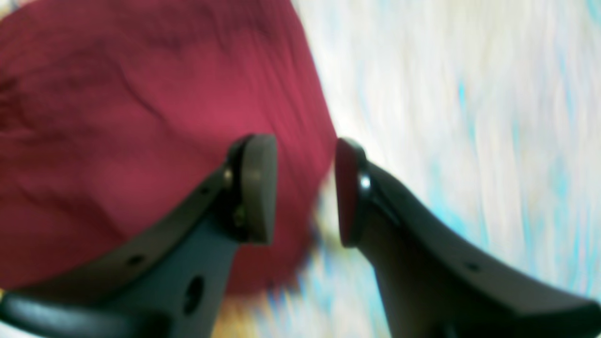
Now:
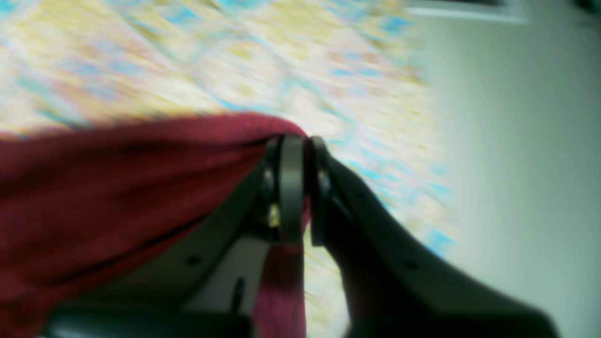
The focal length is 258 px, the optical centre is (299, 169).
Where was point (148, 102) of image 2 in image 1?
out of view
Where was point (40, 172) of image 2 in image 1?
out of view
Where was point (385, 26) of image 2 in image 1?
out of view
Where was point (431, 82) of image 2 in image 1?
out of view
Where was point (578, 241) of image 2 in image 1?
out of view
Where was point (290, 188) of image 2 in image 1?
moved
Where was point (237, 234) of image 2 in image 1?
on the gripper
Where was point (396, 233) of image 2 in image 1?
on the gripper
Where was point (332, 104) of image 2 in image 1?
out of view
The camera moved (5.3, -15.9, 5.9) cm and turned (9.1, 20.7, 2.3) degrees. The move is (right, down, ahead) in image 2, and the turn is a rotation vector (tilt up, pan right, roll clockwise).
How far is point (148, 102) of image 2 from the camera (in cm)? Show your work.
In image 1: out of view, so can't triangulate
Depth ≈ 21.9 cm
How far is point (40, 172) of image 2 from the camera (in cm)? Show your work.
In image 1: out of view, so can't triangulate
Depth ≈ 17.0 cm
